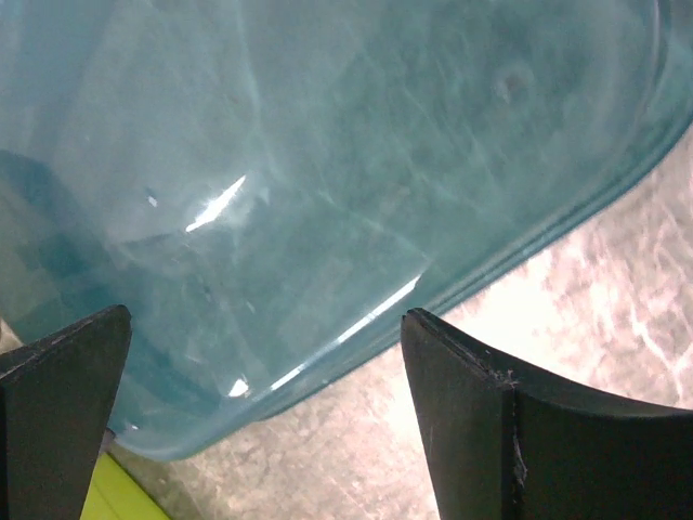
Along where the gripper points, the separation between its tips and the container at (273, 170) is 0.117 meters.
